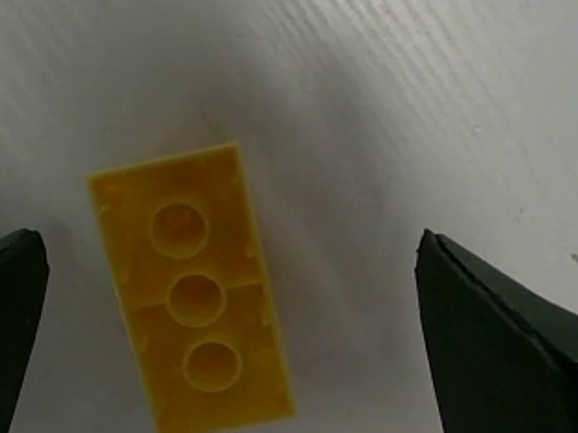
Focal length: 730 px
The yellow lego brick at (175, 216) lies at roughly 15 cm from the camera.
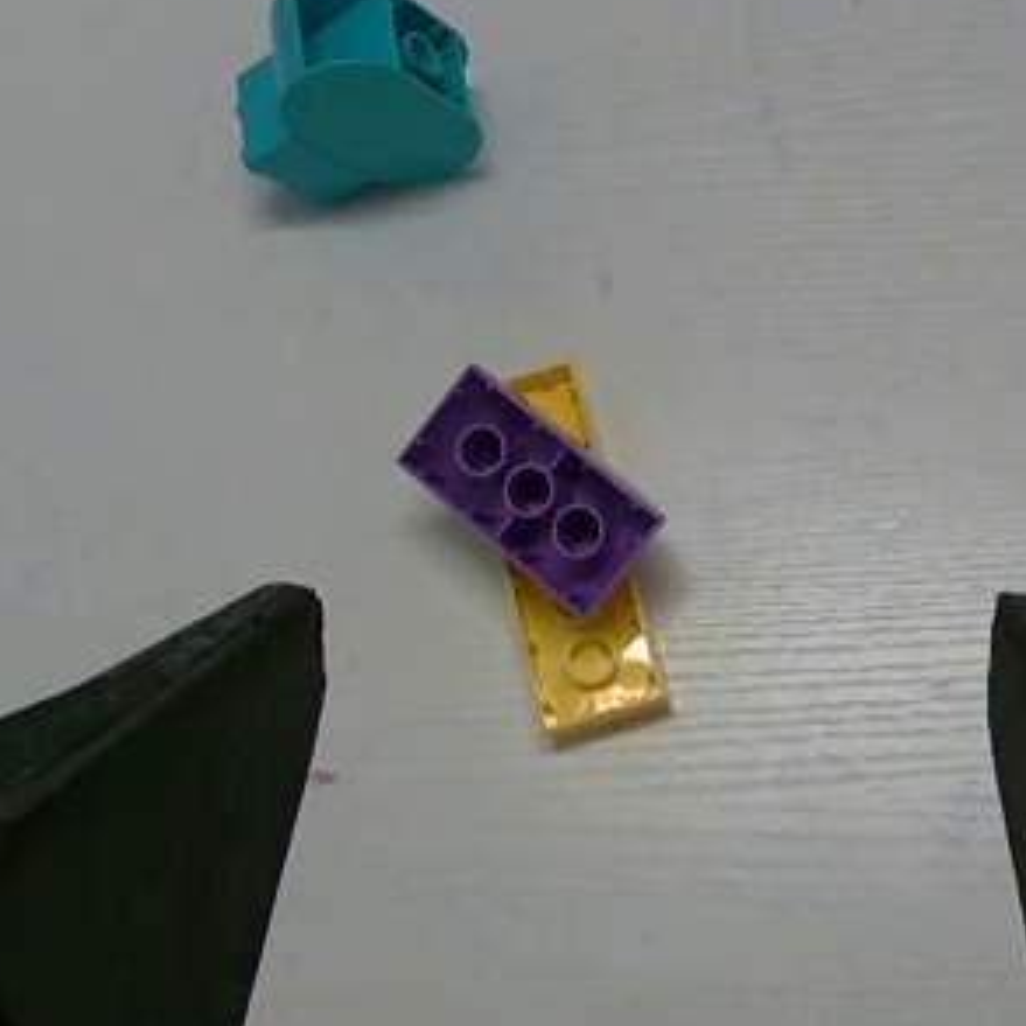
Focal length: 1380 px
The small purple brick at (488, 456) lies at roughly 35 cm from the camera.
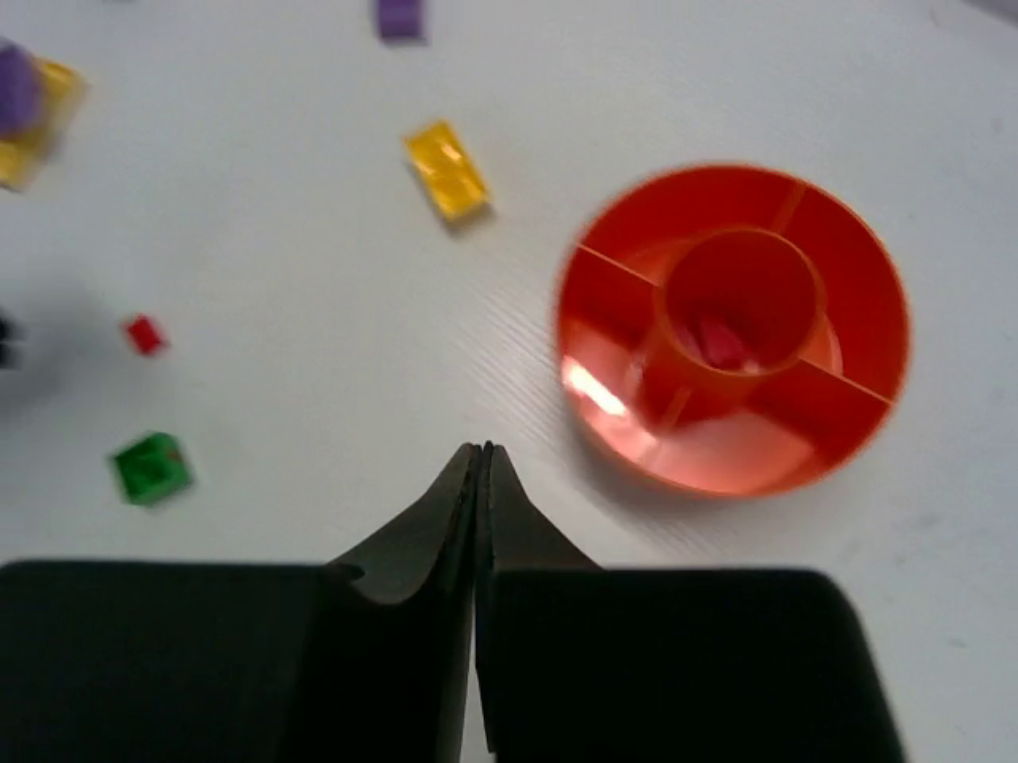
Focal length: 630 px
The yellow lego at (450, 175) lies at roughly 38 cm from the camera.
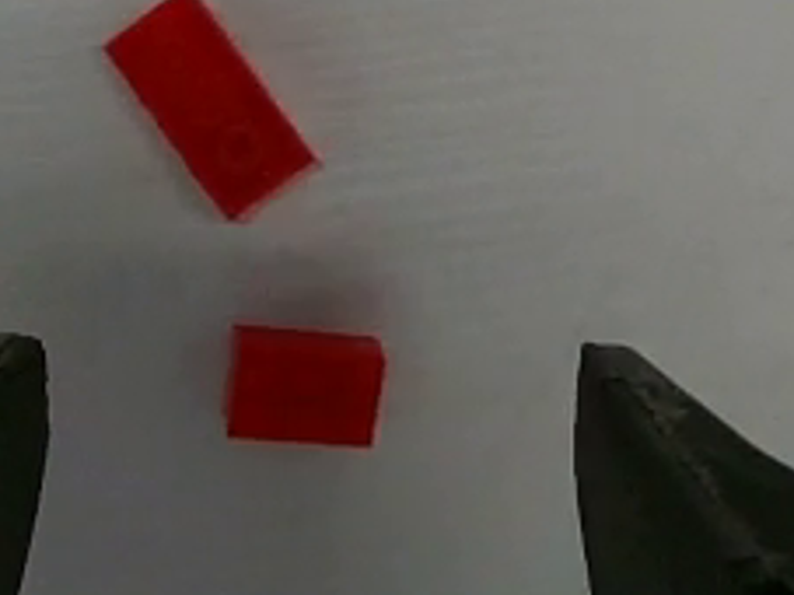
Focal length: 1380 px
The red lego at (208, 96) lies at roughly 20 cm from the camera.
